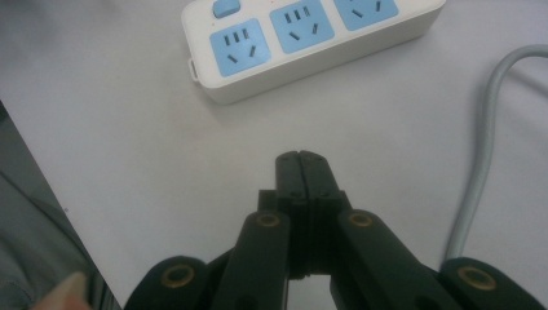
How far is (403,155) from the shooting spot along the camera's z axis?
0.18 m

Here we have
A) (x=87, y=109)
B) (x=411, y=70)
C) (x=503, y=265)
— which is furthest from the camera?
(x=87, y=109)

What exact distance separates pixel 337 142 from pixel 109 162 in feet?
0.55

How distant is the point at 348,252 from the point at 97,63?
245 millimetres

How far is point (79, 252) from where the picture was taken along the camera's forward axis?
24.9 centimetres

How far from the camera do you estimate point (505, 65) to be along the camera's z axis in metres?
0.18

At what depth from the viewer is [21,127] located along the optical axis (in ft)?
0.72

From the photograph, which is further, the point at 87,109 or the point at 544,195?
the point at 87,109

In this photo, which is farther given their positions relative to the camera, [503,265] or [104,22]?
[104,22]

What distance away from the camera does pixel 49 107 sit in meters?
0.22

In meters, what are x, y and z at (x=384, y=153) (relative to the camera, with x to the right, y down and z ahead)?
(0.074, -0.001, 0.187)

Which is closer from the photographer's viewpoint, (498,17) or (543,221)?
(543,221)

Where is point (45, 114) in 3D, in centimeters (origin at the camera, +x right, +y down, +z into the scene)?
(-18.0, -3.2, 22.0)

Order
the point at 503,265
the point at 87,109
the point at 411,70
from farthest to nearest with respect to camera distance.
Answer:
the point at 87,109
the point at 411,70
the point at 503,265

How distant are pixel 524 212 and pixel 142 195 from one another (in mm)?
248

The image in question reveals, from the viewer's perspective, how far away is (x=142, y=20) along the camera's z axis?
0.750ft

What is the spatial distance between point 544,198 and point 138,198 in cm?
26.3

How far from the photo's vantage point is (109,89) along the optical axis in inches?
8.61

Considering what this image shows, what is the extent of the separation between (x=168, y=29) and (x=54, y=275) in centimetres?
22.9

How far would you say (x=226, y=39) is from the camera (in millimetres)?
183

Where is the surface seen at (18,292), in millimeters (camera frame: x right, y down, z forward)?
(-208, 113, 229)

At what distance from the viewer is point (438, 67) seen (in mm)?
195

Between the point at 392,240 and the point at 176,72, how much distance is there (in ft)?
0.66
